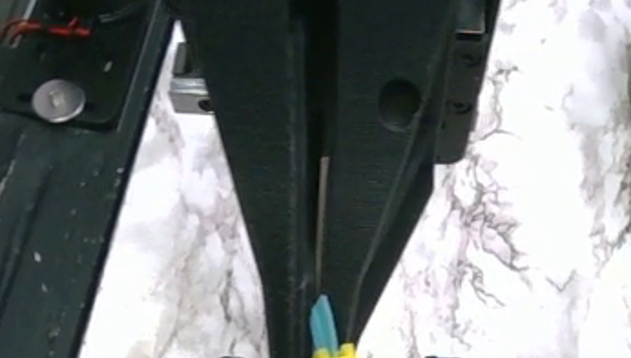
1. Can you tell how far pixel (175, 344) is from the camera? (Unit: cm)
~40.7 centimeters
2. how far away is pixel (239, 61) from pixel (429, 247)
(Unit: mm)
~312 millimeters
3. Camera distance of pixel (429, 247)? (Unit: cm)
~44.2 centimeters
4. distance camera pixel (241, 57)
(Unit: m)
~0.145 meters
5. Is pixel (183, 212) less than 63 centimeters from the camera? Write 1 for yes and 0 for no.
1
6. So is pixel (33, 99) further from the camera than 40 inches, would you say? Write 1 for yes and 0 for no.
0
